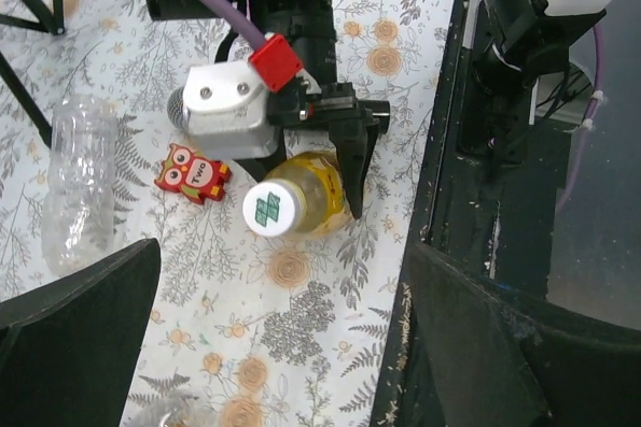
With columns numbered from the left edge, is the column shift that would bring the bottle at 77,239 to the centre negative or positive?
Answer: Positive.
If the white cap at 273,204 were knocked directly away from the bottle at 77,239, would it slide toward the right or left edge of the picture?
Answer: Right.
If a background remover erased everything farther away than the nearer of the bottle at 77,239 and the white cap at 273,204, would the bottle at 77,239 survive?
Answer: No.
